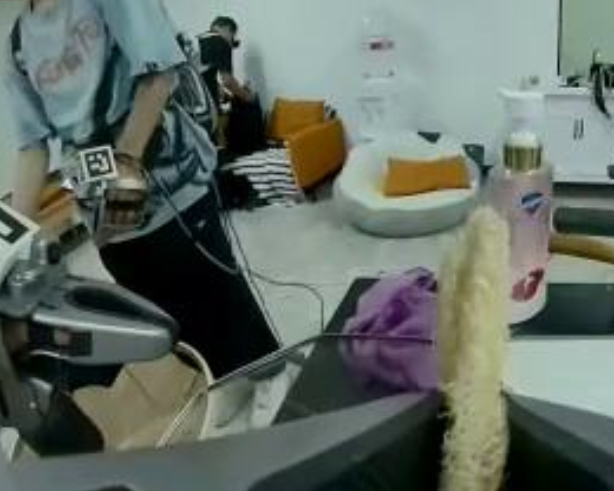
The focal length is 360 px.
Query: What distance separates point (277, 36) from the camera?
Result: 3109 millimetres
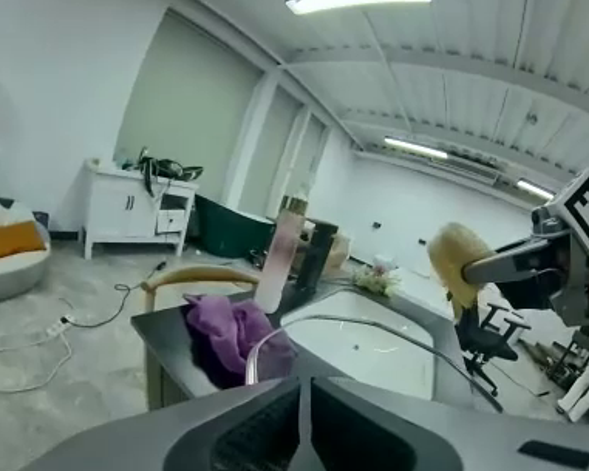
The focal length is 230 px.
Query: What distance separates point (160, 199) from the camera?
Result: 2111 millimetres
